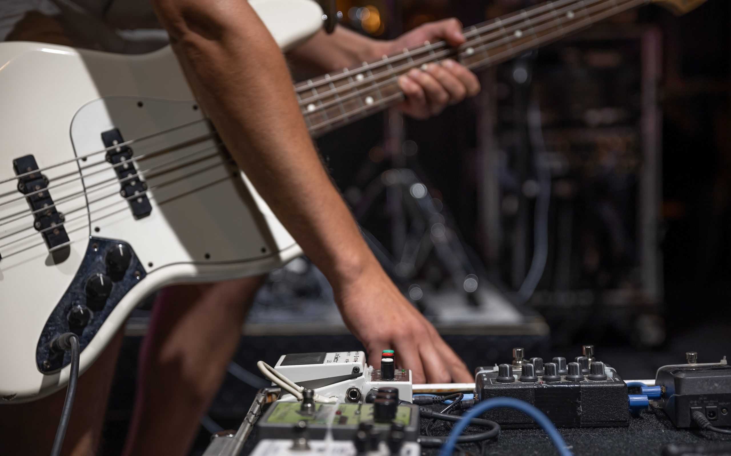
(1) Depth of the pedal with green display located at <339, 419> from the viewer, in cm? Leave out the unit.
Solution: 64.2
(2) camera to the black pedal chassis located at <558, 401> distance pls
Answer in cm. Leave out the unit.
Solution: 71.2
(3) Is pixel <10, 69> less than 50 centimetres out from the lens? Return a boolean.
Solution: False
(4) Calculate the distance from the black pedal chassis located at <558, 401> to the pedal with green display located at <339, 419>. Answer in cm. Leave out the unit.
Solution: 20.7
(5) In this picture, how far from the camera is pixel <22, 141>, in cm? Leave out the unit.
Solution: 91.3
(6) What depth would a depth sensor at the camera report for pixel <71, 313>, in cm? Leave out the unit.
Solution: 89.1
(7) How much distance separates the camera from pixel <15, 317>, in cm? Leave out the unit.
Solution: 87.1
